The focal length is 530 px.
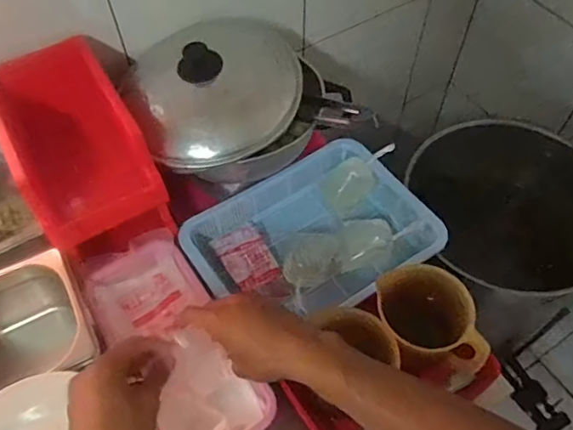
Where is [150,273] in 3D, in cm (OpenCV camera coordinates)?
(-17.5, 7.5, 67.9)

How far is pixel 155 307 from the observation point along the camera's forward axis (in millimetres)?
667

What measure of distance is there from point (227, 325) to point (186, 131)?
0.246 meters

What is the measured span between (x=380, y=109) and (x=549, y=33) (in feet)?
1.364

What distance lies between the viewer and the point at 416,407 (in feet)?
1.389

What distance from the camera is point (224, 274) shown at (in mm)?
712

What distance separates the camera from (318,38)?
124.5cm

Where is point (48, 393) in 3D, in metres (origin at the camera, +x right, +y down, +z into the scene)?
(-0.242, 0.181, 0.536)

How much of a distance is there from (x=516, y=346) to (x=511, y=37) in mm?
655

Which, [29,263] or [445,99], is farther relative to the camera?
[445,99]

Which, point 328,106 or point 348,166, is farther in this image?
point 348,166

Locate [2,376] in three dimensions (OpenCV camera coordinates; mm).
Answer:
(-351, 200, 653)

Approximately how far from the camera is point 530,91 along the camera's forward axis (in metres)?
1.088

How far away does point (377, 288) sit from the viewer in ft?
1.917

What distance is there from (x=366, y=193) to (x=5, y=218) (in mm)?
504

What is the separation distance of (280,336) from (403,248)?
0.326 m

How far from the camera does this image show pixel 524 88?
1.100 meters

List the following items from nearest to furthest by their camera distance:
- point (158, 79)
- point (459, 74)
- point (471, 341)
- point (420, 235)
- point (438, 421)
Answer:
point (438, 421) → point (471, 341) → point (158, 79) → point (420, 235) → point (459, 74)

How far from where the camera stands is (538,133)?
3.282 feet

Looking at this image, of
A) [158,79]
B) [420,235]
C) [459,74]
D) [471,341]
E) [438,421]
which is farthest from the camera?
[459,74]

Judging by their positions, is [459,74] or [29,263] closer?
[29,263]

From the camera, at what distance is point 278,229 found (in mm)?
743

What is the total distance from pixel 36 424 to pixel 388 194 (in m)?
0.504
